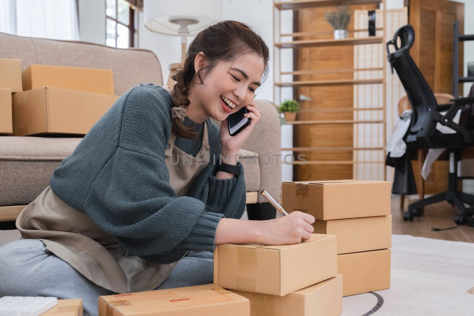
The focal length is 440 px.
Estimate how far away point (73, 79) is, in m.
1.682
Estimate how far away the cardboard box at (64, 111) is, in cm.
151.6
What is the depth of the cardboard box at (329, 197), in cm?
116.6
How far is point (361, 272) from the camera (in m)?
1.189
